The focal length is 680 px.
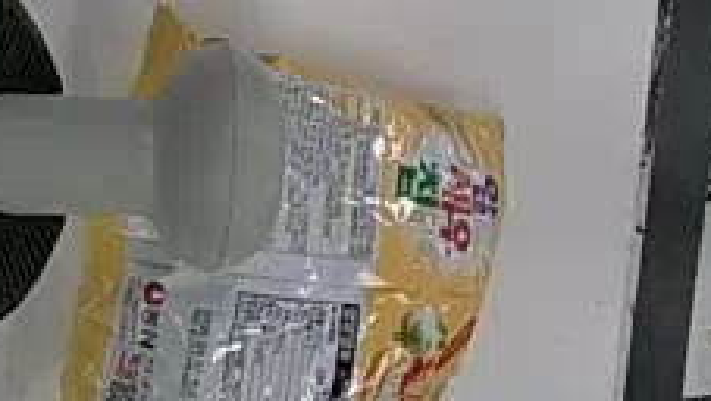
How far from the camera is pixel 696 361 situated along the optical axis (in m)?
2.290

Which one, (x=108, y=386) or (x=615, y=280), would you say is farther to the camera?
(x=615, y=280)

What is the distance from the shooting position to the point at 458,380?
1.517 ft

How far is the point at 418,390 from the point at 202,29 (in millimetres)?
208

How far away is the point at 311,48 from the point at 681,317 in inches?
83.96

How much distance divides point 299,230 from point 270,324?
41 mm

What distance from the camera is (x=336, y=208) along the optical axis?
0.305 m

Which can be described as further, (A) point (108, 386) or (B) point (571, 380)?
(B) point (571, 380)

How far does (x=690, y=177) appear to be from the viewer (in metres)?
2.152

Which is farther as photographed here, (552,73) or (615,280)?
(615,280)

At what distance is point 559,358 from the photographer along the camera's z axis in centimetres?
52.8

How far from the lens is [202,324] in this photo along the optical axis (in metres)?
0.273

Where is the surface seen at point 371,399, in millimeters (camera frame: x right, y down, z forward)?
(6, 93, 330)

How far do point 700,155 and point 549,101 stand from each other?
1909mm

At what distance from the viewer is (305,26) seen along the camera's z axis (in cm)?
35.8

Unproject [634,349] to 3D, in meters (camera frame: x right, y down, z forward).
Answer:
(0.774, 0.414, 2.053)

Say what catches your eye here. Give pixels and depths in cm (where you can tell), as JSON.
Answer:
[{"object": "yellow foil bag", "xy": [314, 317], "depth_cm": 30.4}, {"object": "grey scanner", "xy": [220, 158]}]

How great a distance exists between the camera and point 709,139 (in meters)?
2.201
